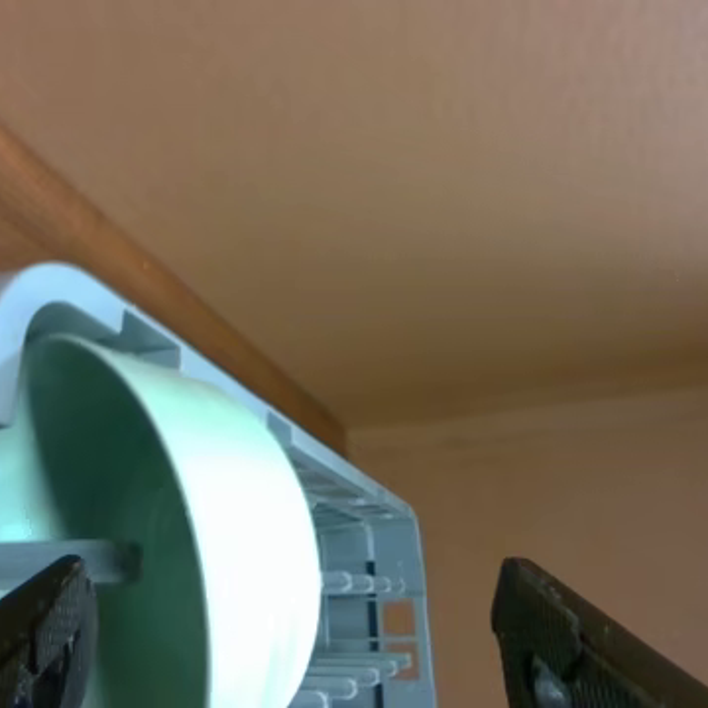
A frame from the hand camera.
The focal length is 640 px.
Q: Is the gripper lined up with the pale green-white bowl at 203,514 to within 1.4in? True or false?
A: True.
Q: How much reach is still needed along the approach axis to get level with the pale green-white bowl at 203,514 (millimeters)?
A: 20mm forward.
